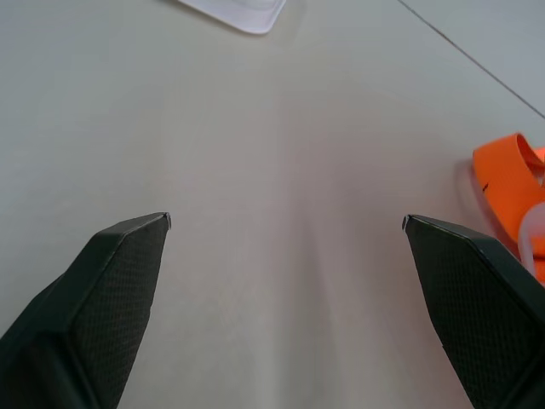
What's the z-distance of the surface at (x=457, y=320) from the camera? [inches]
I'd say 2.9 inches.
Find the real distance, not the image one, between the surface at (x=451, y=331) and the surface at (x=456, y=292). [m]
It's about 0.009 metres.
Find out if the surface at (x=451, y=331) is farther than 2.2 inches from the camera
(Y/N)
Y.
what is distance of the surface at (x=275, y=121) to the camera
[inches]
7.1 inches, roughly.
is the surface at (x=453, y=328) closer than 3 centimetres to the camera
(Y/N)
N.
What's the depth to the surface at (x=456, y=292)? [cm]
About 7.3 centimetres from the camera.
